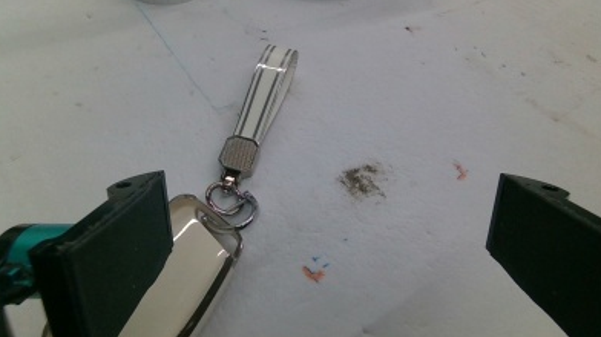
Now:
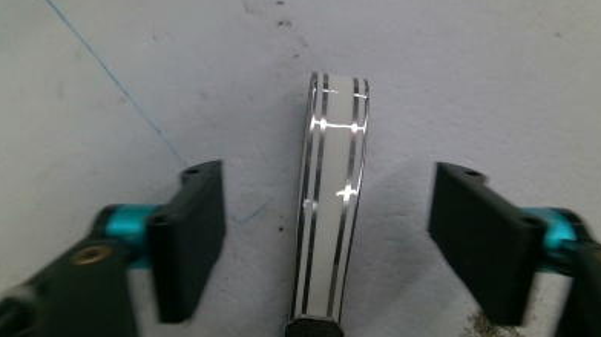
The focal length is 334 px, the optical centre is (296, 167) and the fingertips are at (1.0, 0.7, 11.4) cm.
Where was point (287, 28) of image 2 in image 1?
[265, 41]
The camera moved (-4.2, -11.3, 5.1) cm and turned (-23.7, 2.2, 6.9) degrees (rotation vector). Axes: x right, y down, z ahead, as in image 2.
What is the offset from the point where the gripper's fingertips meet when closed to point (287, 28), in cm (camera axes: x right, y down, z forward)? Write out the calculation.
In image 1: (265, 41)
Lens distortion: small
Without the rotation = (265, 41) rotated by (23.7, -2.2, -6.9) degrees = (211, -153)
Disparity in y = -153 - 28 = -181 px
Pixels from centre = -153 - 167 = -320 px
Depth = (focal length * move down - pixels from centre * move ahead) / disparity = (334 * (-11.3) - (-320) * 5.1) / (-181) = (-3774.2 - (-1632)) / (-181) = -2142.2 / (-181) = 11.8 cm
Right of the camera = (x - centre x) * depth / focal length = (287 - 296) * 11.8 / 334 = -0.3 cm
Down from the camera = (y - centre y) * depth / focal length = (28 - 167) * 11.8 / 334 = -4.9 cm
From the fingertips = (right, down, depth) - fingertips = (-0.3, -4.9, 11.8) - (1.0, 0.7, 11.4) = (-1.3, -5.6, 0.4) cm
Between the fingers? no
